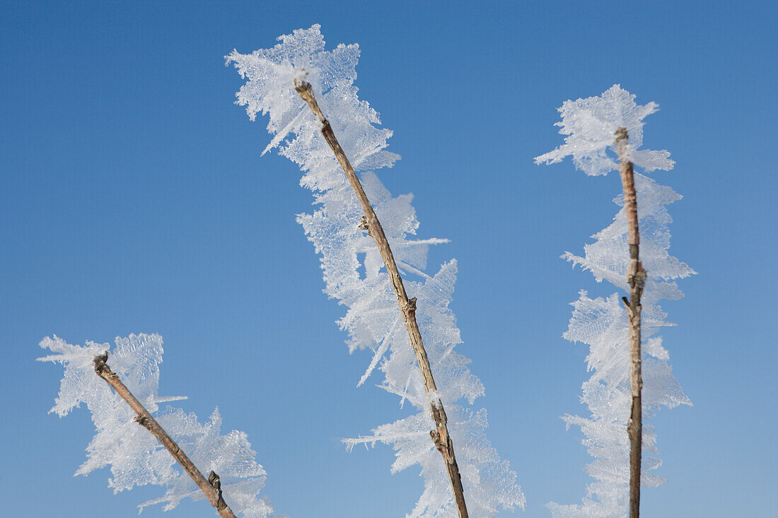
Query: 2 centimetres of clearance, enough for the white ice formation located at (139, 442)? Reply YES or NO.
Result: NO
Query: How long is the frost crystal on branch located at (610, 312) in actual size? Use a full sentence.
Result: The span of the frost crystal on branch located at (610, 312) along its longest direction is 12.5 centimetres.
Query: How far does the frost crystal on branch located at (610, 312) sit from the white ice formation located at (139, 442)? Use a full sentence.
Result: Measured point to point, the white ice formation located at (139, 442) and the frost crystal on branch located at (610, 312) are 14.8 centimetres apart.
